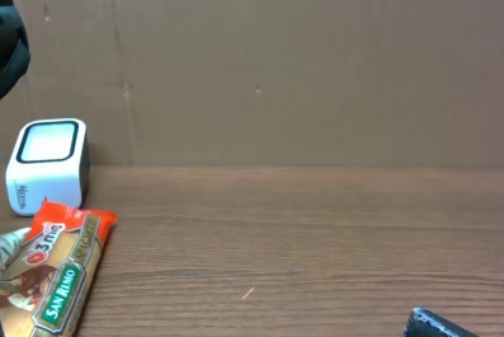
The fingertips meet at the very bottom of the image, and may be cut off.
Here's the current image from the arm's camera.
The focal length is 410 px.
How far from the tips of my gripper is the packet at (39,290)? Tell me briefly.
About 27.6 cm.
